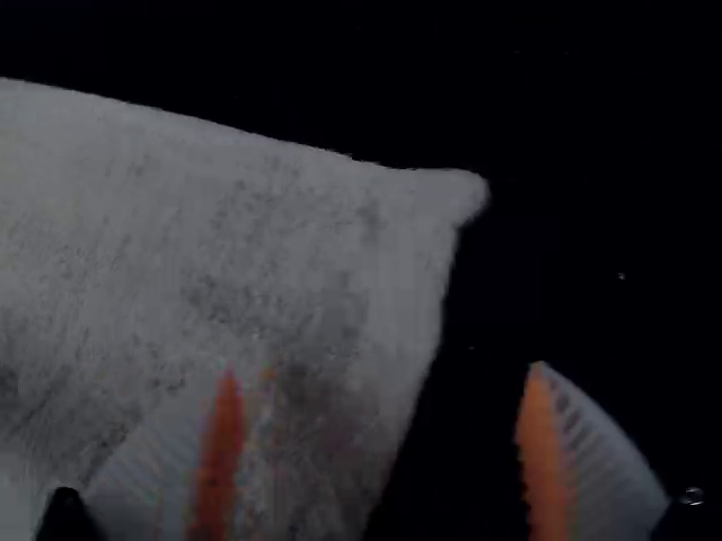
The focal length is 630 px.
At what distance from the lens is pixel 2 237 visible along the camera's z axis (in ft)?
0.53

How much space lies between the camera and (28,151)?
6.75 inches

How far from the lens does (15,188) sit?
168mm

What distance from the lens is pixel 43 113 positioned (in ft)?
0.57
